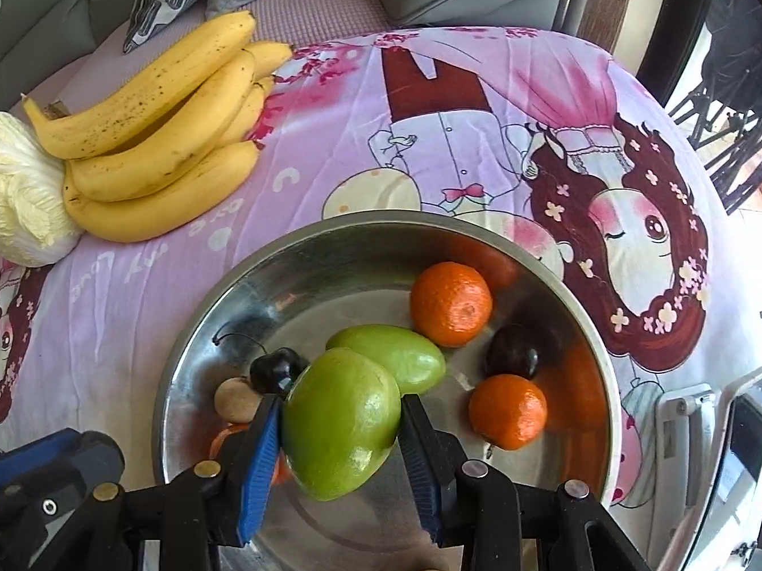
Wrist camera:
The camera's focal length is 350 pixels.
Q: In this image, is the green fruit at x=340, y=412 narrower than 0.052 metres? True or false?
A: True.
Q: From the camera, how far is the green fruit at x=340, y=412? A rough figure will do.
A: 10 centimetres.
